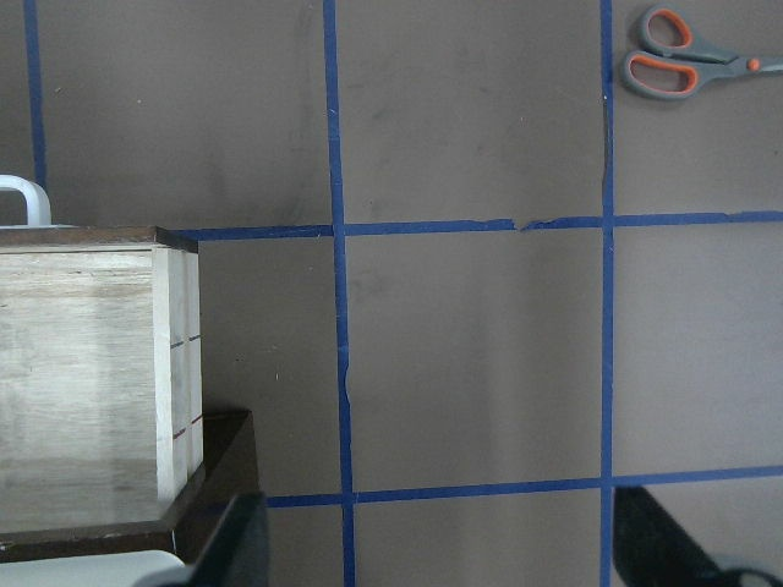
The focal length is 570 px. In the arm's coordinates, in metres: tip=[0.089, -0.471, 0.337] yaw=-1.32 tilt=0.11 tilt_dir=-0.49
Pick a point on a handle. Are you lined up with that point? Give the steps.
Handle: at (39, 213)
Spot straight below the gripper: (384, 352)
Offset right in the picture ≈ -0.203 m
Offset up in the picture ≈ 0.107 m
Picture right, in the arm's axes = (cos(yaw), sin(yaw)) = (cos(-1.32), sin(-1.32)) = (0.248, -0.969)
Picture up, in the arm's axes = (-sin(yaw), cos(yaw)) = (0.969, 0.248)
Move = offset right × picture right + offset up × picture up = -0.203 × (0.248, -0.969) + 0.107 × (0.969, 0.248) = (0.053, 0.223) m
Target = tip + move = (0.089, -0.471) + (0.053, 0.223) = (0.142, -0.248) m
Distance to move = √(0.053² + 0.223²) = 0.229 m
Lined up (within 0.02 m)? 0.229 ≥ 0.02, so no
